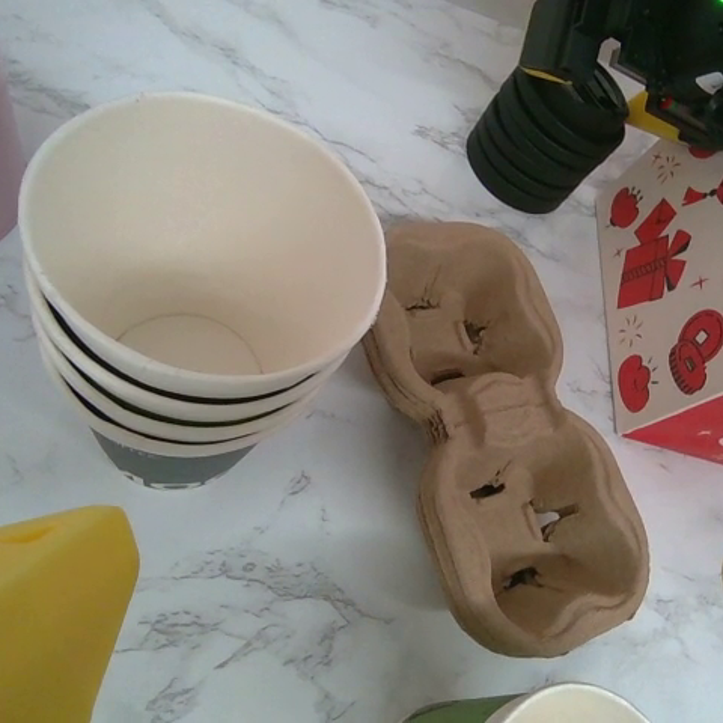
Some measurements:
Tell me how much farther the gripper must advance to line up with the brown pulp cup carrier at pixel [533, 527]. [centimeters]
about 15.5 centimeters
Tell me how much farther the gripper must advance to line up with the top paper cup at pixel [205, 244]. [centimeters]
about 12.0 centimeters
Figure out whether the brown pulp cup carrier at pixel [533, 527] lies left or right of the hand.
right
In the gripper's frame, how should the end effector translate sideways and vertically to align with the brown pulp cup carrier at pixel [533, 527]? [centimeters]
right by 5.2 centimeters, down by 15.4 centimeters
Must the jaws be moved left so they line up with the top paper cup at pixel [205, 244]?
yes
